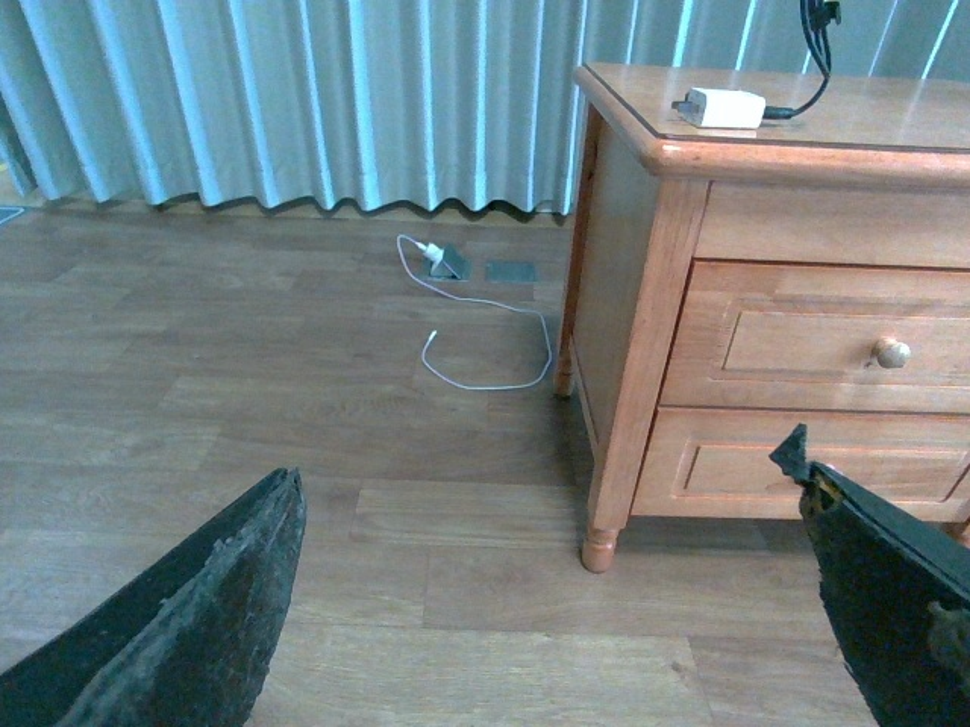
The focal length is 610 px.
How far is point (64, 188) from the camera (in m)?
1.71
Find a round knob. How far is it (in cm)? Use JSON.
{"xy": [890, 352], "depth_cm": 52.1}
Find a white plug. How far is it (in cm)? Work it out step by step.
Pixel: (705, 106)
Opposite edges: (673, 106), (762, 111)
Size in pixels = √((762 − 673)² + (111 − 106)²) = 89 px
Physical size ≈ 6.7 cm
Distance = focal length × physical size / size in pixels = 610 × 6.7 / 89 = 45.9 cm
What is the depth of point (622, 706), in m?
0.60
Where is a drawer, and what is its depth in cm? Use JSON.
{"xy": [773, 336], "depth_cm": 52.6}
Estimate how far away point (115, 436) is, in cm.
91.6
